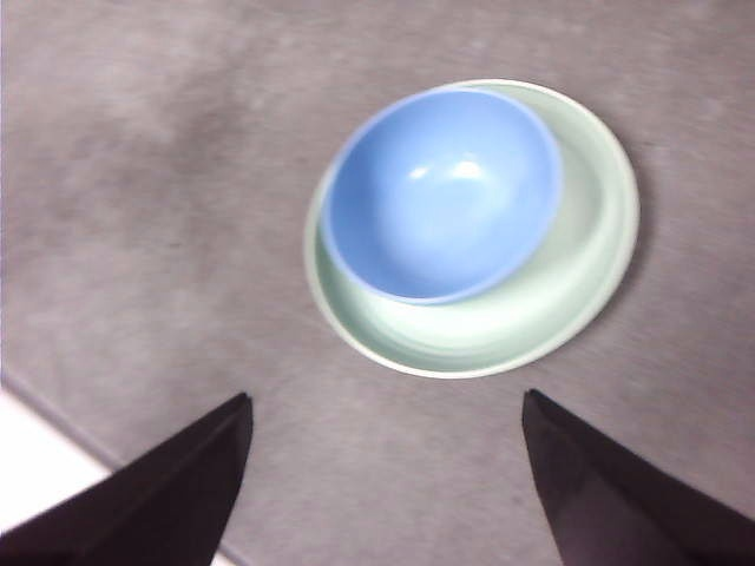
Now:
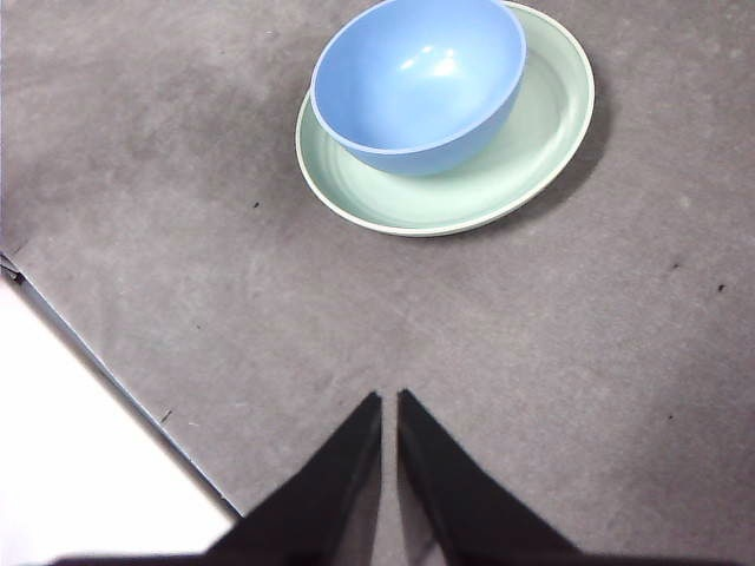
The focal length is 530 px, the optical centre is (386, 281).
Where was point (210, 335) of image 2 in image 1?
[150, 374]
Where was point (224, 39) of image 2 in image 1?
[125, 89]
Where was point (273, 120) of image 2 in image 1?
[179, 161]
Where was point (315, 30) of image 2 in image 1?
[206, 66]
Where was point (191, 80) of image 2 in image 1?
[101, 135]
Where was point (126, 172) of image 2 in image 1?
[55, 234]
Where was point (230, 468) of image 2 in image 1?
hidden
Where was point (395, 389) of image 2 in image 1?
[316, 395]
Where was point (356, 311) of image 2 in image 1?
[274, 330]
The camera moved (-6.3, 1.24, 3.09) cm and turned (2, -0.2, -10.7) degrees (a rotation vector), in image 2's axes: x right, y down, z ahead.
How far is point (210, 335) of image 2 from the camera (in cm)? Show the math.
Match in image 1: (150, 374)
Lens distortion: small
With the camera's turn undone = (150, 374) rotated by (-2, 0.2, 10.7) degrees = (136, 347)
Disparity in x = 136 - 210 = -74 px
Pixels from centre = 136 - 386 = -250 px
Depth = (focal length * move right - pixels from centre * move ahead) / disparity = (530 * (-6.3) - (-250) * 3.09) / (-74) = (-3339 - (-772.5)) / (-74) = -2566.5 / (-74) = 34.7 cm
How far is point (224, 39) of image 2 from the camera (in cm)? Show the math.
Match in image 1: (125, 89)
Lens distortion: small
With the camera's turn undone = (125, 89) rotated by (-2, 0.2, 10.7) degrees = (169, 66)
Disparity in x = 169 - 224 = -55 px
Pixels from centre = 169 - 386 = -217 px
Depth = (focal length * move right - pixels from centre * move ahead) / disparity = (530 * (-6.3) - (-217) * 3.09) / (-55) = (-3339 - (-670.53)) / (-55) = -2668.47 / (-55) = 48.5 cm
